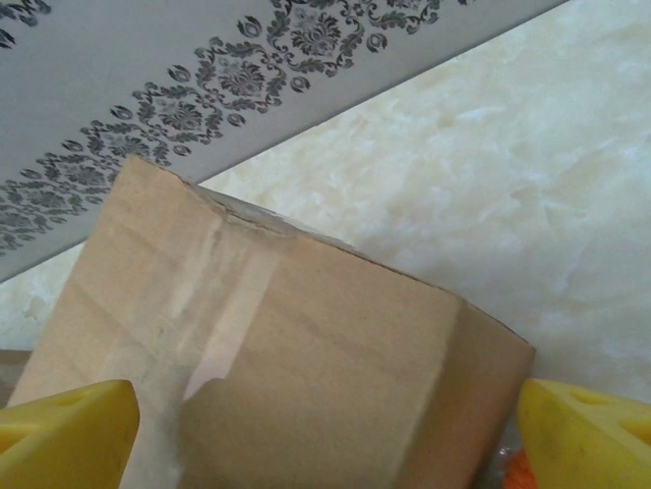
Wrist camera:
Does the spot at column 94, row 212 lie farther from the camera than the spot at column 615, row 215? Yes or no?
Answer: Yes
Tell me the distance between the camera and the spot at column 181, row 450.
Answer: Approx. 10.1 centimetres
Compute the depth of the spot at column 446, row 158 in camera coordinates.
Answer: Approx. 26.2 centimetres
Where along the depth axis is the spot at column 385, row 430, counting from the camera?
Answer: Approx. 8.1 centimetres
